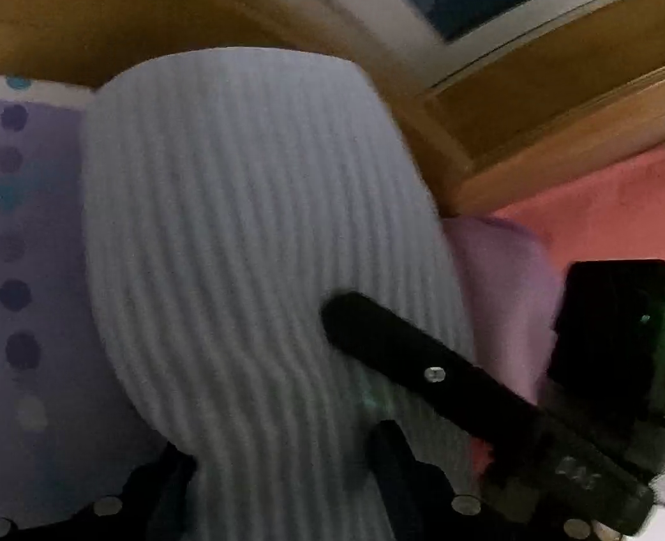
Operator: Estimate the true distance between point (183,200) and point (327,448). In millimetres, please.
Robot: approx 85 mm
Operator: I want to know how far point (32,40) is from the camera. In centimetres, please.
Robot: Approximately 10.3 cm.
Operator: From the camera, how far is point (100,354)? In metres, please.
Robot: Depth: 0.106 m.
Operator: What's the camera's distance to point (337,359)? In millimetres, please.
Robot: Maybe 119 mm.
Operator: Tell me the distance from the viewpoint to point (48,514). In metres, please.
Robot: About 0.071 m.
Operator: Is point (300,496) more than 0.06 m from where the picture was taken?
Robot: yes
